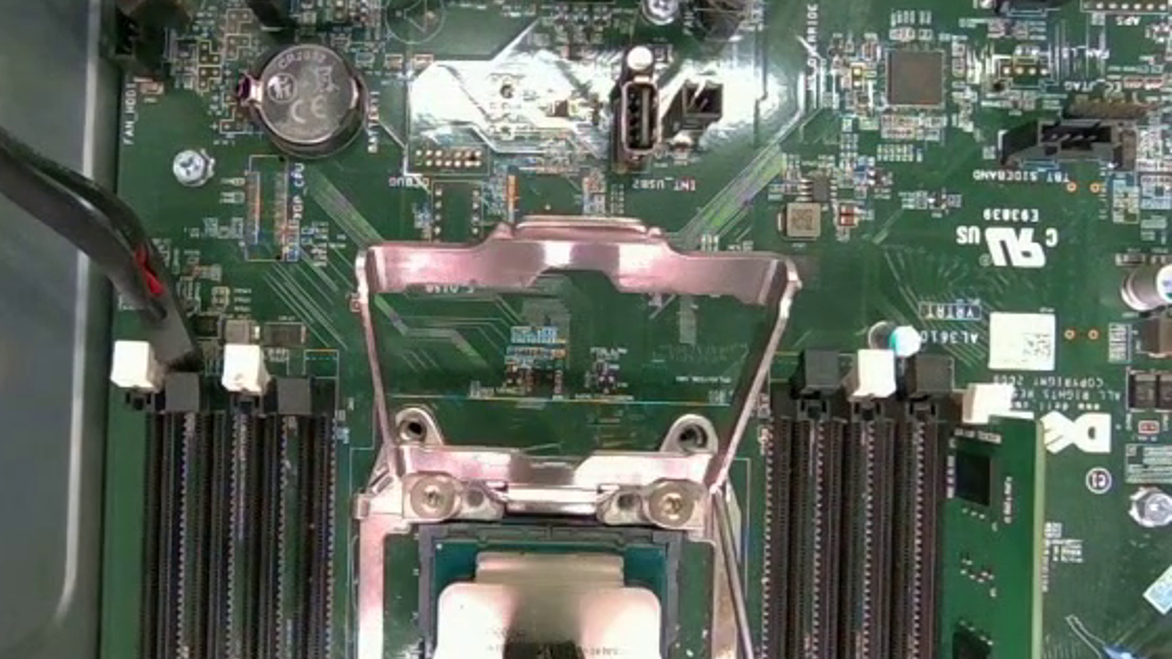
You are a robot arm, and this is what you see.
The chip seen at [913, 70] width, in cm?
Around 1.1cm

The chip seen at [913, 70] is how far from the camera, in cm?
Around 16.6cm

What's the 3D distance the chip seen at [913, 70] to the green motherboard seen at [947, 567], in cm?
Around 9.9cm

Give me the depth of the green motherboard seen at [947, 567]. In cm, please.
Around 15.8cm

